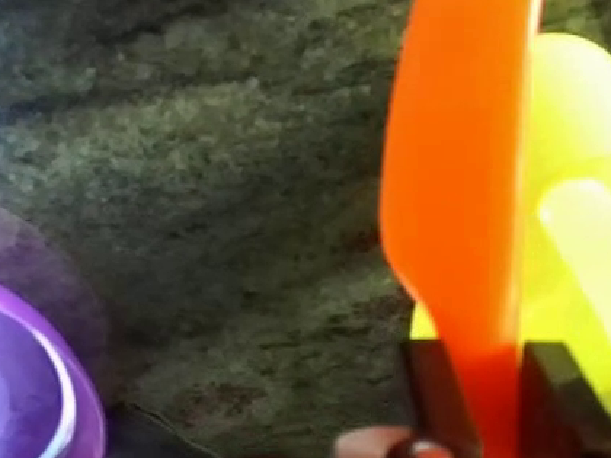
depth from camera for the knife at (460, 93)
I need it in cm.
16.0 cm.
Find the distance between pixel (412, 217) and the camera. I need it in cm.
16.9 cm.
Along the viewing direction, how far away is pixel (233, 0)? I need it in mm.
302 mm.
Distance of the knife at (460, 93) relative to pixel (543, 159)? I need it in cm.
11.3 cm.
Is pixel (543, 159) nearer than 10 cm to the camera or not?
No.
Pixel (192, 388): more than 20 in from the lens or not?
No.
